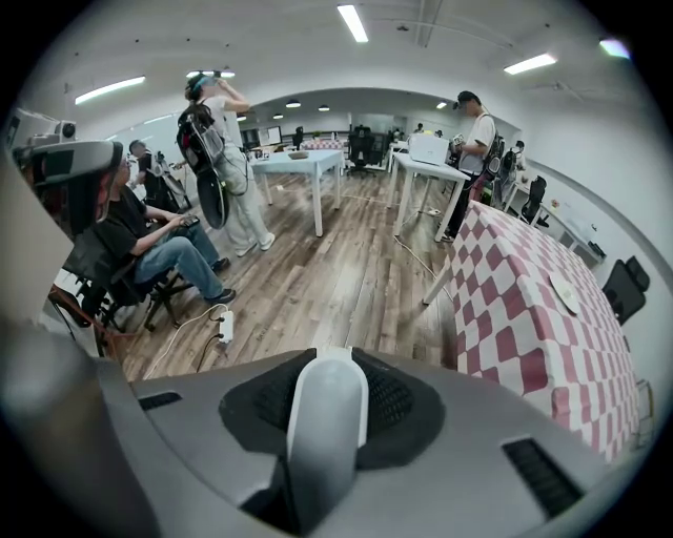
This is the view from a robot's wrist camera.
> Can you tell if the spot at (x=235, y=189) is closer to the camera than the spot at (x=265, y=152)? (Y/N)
Y
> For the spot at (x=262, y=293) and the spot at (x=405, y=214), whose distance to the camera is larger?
the spot at (x=405, y=214)
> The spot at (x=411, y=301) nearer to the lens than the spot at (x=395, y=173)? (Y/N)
Y
